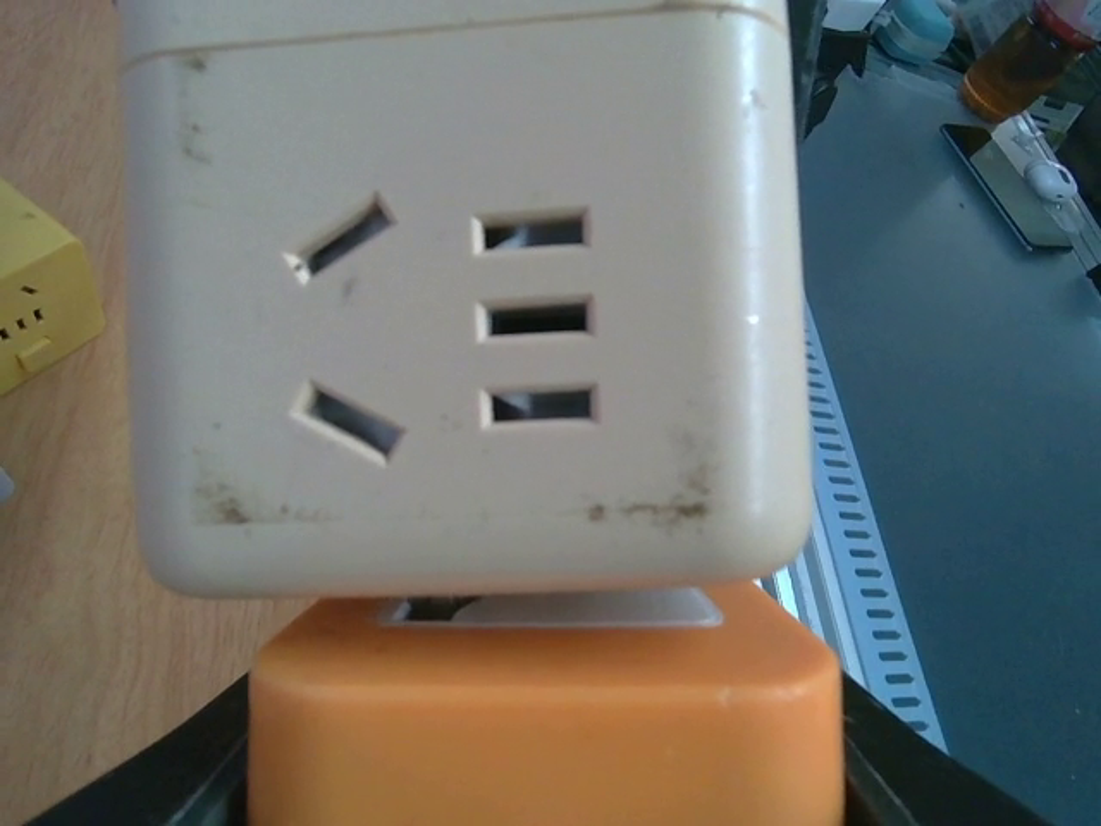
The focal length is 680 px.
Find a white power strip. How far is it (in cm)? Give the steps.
Pixel: (468, 284)
Opposite edges: (130, 302), (801, 281)
Span in pixels = sqrt((801 - 130)^2 + (302 - 281)^2) = 671 px
Physical span: about 5.3 cm
Depth = focal length * physical span / span in pixels = 680 * 5.3 / 671 = 5.4 cm
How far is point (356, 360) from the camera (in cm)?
5.0
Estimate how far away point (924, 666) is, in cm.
35.3
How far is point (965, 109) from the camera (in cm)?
74.4
